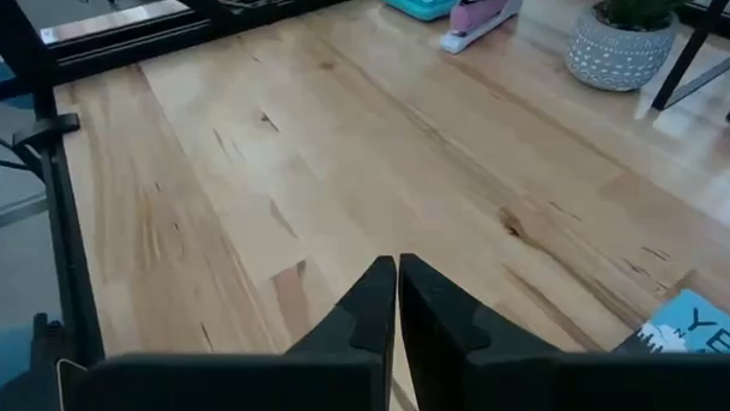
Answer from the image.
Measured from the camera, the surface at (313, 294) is 26.3 centimeters away.
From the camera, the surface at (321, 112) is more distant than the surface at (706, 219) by 10.7 centimeters.
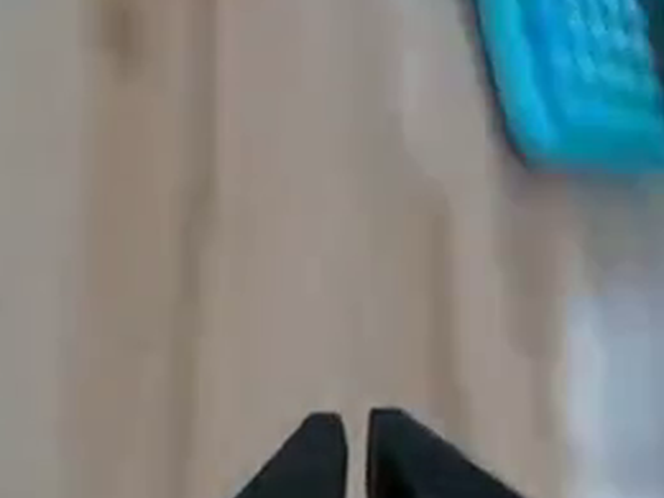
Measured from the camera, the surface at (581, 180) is 37.7 centimeters away.
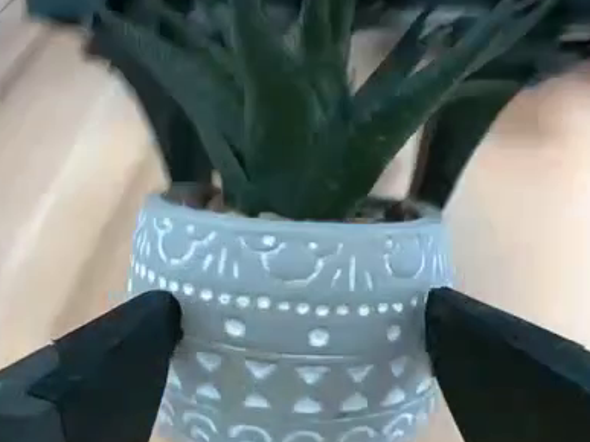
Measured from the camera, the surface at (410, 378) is 10.9 centimeters away.
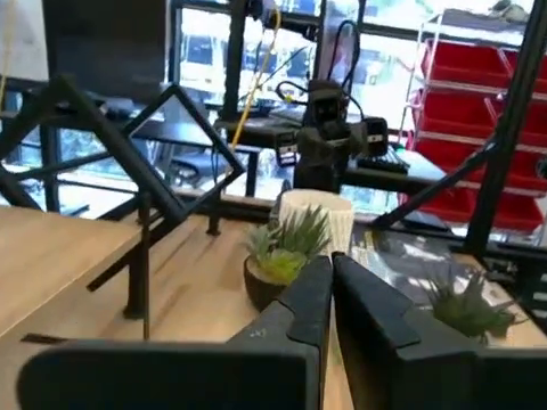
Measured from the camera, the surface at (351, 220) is 55.5 centimeters away.
